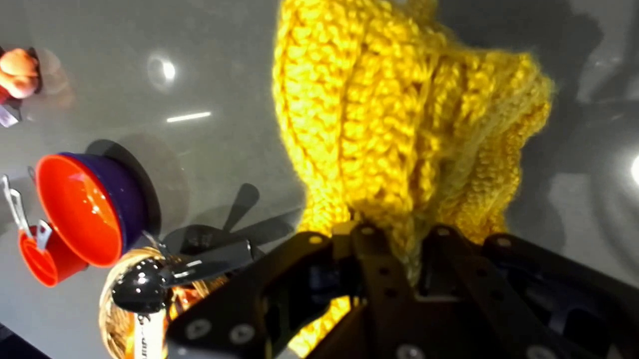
Q: The surface at <213, 189> and the surface at <22, 302>: distance?
A: about 692 millimetres
Q: The surface at <126, 240> and the surface at <304, 70>: distance?
A: about 351 millimetres
Q: The surface at <543, 209> and the surface at <598, 145>: distance?
A: about 49 millimetres
Q: Give me the range from the camera to the surface at <213, 189>.
A: about 372 millimetres
Q: How far is the surface at <543, 209> from where the picture was taken?
A: about 234 millimetres
Q: Would the surface at <93, 229> be farther from the viewpoint than the surface at <598, 145>?
A: yes
Q: How far away from the viewer does the surface at <126, 240> sit?
A: about 400 millimetres
